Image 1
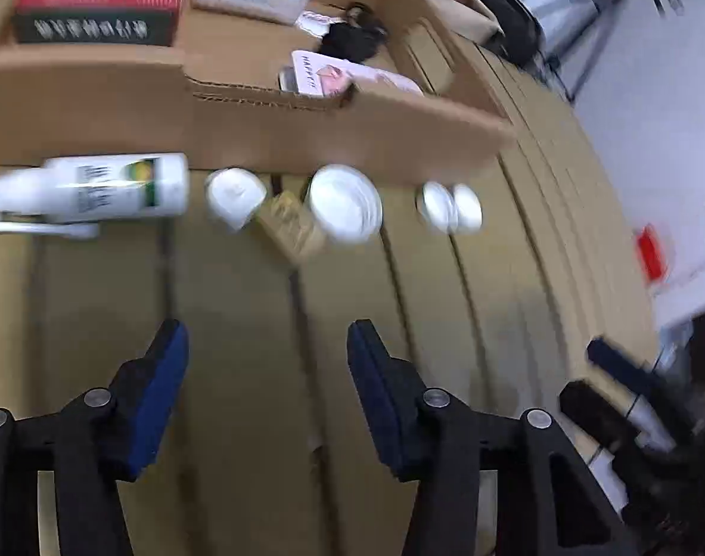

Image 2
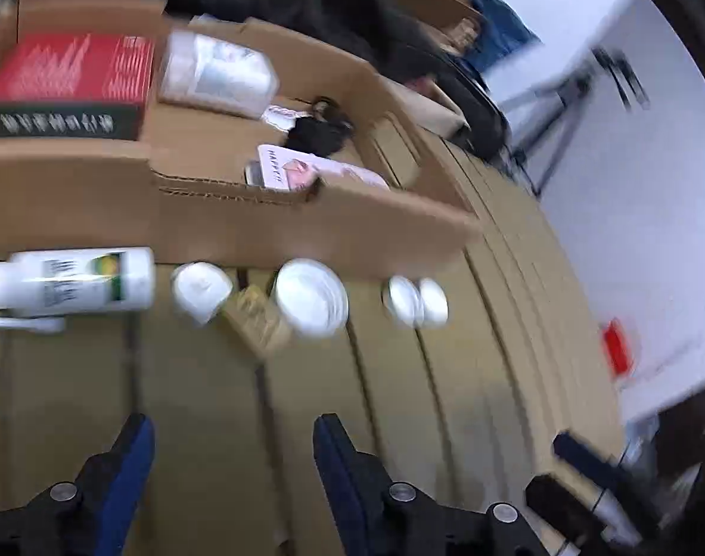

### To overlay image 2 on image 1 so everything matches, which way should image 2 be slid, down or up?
up

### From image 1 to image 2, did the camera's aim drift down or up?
up

